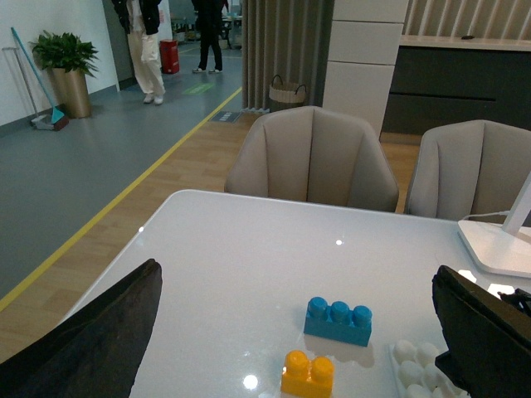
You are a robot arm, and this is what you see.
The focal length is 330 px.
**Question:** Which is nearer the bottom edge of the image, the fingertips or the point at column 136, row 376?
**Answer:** The point at column 136, row 376.

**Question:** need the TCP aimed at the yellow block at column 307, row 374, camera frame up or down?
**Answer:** Down.

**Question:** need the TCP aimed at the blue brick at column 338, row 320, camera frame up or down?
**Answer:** Down.

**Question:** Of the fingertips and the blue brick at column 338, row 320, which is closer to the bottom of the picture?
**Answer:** The blue brick at column 338, row 320.

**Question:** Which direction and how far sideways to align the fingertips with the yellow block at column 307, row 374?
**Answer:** Right 1.6 in.

